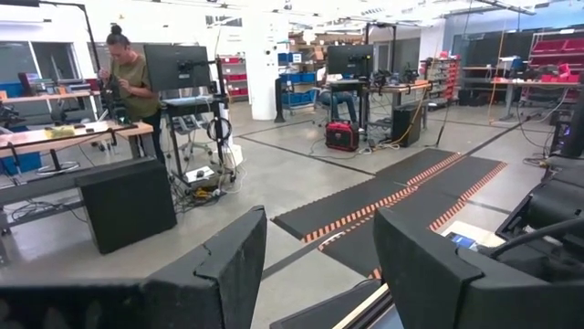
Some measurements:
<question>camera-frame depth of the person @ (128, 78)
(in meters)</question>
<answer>Its depth is about 2.72 meters.</answer>
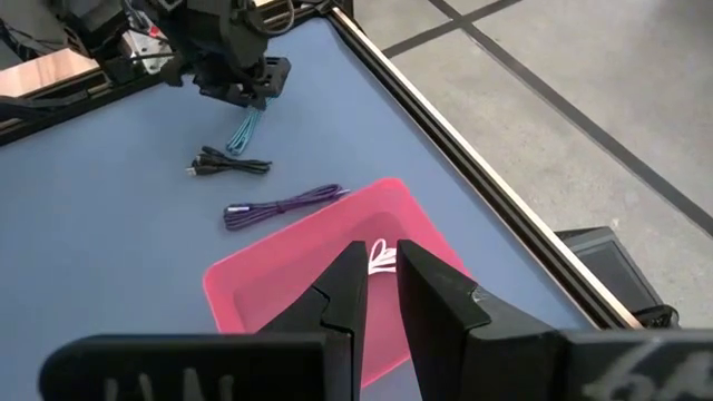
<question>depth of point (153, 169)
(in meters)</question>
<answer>Its depth is about 0.54 meters.</answer>
